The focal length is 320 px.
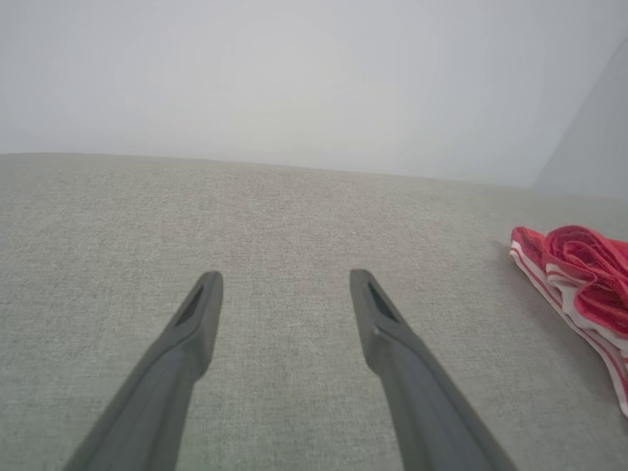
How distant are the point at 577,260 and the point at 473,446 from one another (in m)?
0.23

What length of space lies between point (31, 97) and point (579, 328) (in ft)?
2.38

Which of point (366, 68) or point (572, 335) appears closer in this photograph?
point (572, 335)

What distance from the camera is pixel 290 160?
1.938 ft

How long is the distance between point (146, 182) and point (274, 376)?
9.82 inches

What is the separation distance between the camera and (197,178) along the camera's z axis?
0.34 m

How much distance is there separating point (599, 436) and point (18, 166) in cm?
54.7

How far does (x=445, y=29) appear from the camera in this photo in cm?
51.1

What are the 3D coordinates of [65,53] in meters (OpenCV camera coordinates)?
(-0.367, -0.269, 0.424)

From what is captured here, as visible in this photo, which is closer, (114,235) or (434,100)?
(114,235)

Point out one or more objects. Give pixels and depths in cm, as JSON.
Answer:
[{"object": "garment", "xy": [619, 320], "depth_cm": 20.8}]

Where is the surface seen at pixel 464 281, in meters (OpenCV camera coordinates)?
(0.120, 0.037, 0.265)

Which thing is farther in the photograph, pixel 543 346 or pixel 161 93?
pixel 161 93

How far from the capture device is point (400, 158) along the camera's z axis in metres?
0.64

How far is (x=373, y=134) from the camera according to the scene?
59.6 cm

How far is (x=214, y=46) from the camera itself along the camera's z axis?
460 millimetres

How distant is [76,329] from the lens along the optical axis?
177mm

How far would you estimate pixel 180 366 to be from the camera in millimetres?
69
